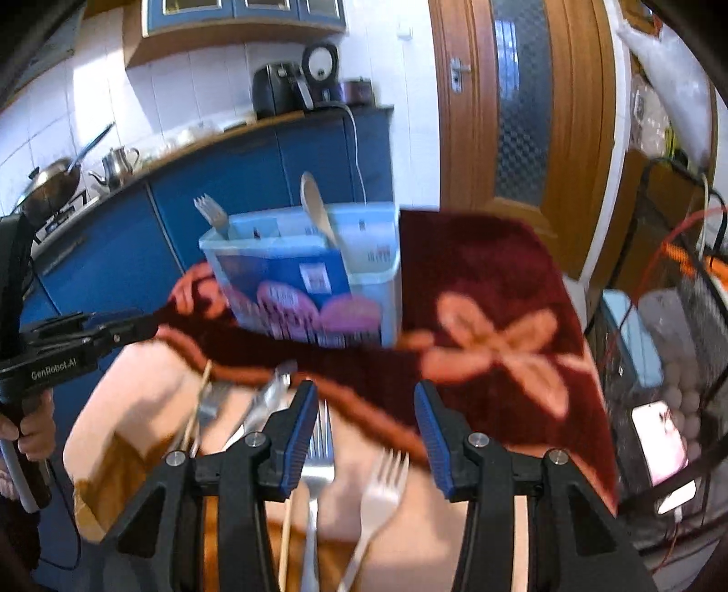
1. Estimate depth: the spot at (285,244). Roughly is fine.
20cm.
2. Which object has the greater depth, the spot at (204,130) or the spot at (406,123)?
I think the spot at (406,123).
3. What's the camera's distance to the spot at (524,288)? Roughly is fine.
29cm.
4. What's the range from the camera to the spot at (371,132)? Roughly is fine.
117cm, roughly.
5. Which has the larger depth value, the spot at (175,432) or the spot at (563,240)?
The more distant is the spot at (563,240).
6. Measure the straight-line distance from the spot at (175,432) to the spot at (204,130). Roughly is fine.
They're about 112cm apart.
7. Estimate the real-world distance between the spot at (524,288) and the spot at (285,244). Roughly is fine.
They're about 27cm apart.
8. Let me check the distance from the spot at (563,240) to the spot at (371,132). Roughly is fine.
Roughly 110cm in a straight line.
